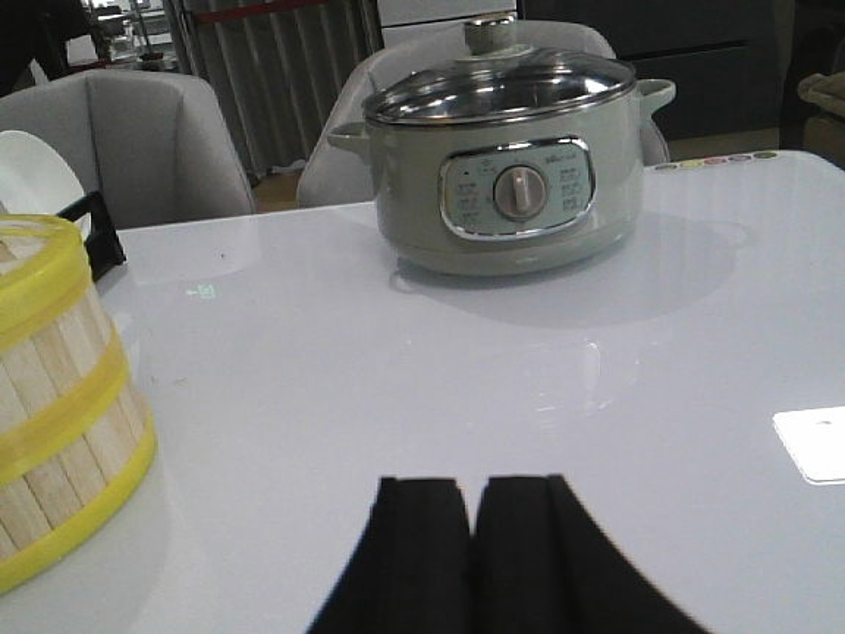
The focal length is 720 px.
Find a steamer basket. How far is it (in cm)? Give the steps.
Location: (77, 424)
Edges: (77, 231), (77, 545)
Size in pixels = 545 - 231 = 314 px
Real size ≈ 17.1 cm
Depth = focal length · real size / size in pixels = 720 · 17.1 / 314 = 39.2 cm
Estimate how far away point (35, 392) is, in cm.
35.8
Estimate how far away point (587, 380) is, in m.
0.462
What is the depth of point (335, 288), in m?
0.654
